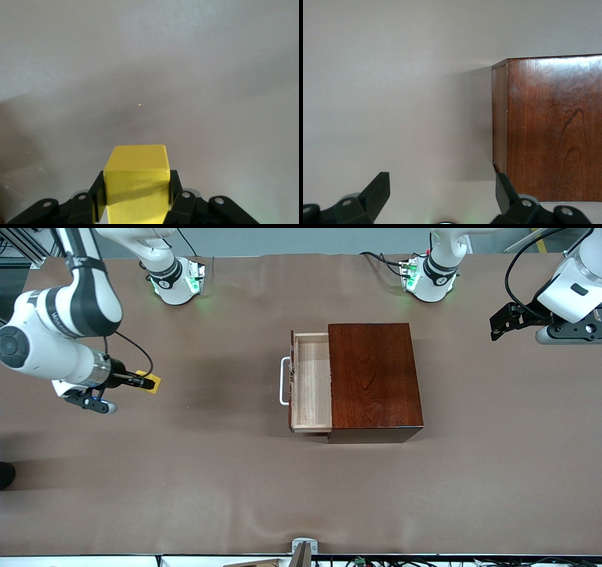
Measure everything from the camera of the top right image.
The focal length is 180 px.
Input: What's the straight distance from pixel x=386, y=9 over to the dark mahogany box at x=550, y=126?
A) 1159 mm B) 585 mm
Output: B
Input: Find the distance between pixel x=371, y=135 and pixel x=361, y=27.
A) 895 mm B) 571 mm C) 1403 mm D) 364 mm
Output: D
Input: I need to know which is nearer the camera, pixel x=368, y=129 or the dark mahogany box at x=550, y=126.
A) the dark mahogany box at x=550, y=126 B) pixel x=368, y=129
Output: A
